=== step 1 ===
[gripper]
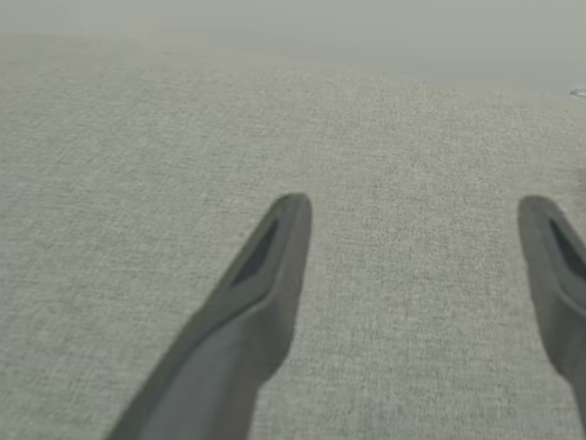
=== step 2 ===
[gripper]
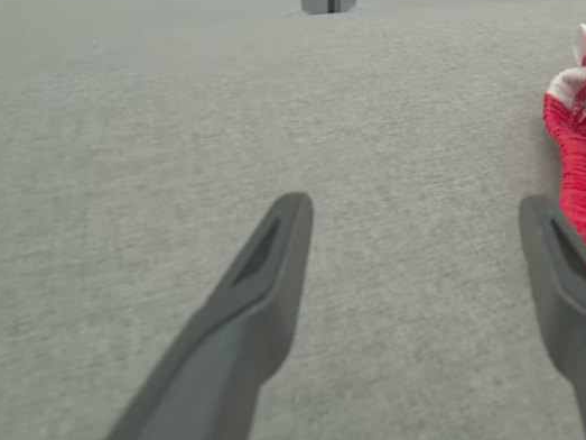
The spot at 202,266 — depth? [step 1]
23.1 cm

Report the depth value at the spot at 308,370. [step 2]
13.7 cm

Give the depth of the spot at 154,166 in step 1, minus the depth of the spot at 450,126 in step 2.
7.9 cm

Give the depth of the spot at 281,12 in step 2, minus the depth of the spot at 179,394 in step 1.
53.4 cm

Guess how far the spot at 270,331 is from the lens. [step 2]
8.4 cm

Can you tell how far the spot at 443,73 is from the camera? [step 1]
67.0 cm

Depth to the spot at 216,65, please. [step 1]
39.8 cm

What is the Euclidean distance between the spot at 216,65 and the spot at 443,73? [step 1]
37.1 cm

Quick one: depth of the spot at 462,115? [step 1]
32.8 cm

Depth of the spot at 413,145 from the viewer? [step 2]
19.8 cm

